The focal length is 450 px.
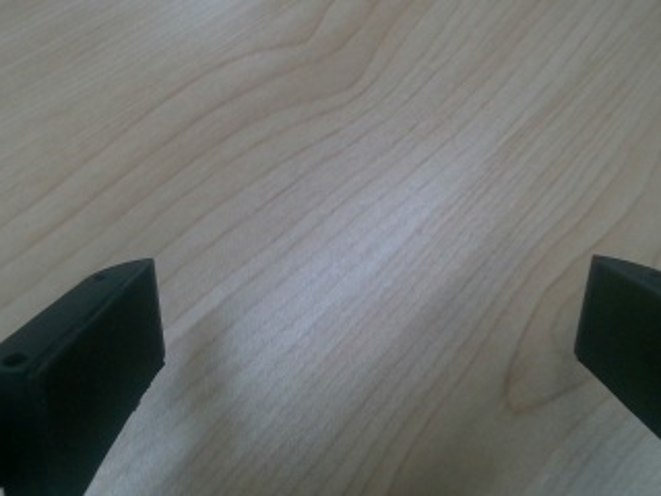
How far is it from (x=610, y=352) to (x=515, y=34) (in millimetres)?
116

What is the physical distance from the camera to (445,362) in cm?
11.1

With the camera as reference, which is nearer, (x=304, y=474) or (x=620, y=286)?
(x=620, y=286)

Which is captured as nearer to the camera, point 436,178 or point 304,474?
point 304,474

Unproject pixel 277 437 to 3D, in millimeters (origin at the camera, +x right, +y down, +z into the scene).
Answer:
(-12, 44, 104)

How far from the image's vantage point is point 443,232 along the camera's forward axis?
124mm

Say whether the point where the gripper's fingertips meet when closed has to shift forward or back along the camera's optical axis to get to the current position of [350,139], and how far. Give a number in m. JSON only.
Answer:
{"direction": "forward", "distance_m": 0.022}

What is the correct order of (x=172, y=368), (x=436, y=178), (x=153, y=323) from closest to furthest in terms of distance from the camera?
(x=153, y=323) < (x=172, y=368) < (x=436, y=178)

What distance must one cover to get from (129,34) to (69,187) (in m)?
0.061

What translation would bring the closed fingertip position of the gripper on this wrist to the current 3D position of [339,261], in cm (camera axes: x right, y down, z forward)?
(-0.5, -0.4, 0.7)

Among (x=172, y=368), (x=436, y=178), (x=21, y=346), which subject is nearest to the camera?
(x=21, y=346)

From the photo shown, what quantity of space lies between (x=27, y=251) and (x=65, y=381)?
7.8 cm

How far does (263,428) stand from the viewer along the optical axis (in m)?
0.105

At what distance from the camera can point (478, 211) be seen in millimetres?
127

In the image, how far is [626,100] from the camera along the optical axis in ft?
0.465

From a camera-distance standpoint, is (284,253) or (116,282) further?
(284,253)

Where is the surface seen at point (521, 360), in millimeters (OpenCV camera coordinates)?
(47, 28, 111)

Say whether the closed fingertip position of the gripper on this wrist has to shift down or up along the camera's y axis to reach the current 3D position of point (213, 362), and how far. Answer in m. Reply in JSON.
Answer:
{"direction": "down", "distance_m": 0.021}

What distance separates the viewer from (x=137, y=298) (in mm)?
79

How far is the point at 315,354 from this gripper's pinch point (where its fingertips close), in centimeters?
2.2

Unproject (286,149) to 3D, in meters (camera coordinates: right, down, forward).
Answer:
(-0.013, -0.029, 0.134)

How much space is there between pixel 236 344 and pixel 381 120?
0.079 meters

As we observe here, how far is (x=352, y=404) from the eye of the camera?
10.7cm

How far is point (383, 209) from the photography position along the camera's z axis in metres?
0.127

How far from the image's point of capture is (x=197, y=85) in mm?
143

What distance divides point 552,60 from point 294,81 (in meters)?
0.085

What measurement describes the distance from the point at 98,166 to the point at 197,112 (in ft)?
0.111
